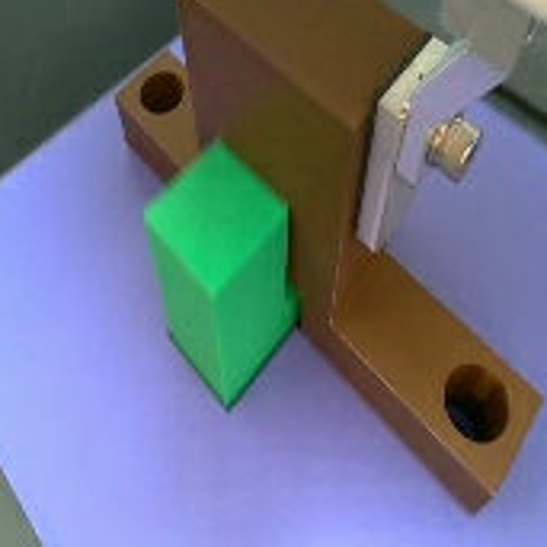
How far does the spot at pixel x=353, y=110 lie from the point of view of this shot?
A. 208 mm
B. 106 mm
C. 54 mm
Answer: B. 106 mm
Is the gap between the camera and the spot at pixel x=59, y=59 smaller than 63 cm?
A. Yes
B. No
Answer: A. Yes
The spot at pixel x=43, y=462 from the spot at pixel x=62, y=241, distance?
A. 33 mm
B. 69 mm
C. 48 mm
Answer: B. 69 mm
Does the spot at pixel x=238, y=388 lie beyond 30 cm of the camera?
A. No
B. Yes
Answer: A. No
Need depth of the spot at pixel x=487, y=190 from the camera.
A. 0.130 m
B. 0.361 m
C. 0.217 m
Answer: C. 0.217 m
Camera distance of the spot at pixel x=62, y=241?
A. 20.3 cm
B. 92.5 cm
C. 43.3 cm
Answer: A. 20.3 cm
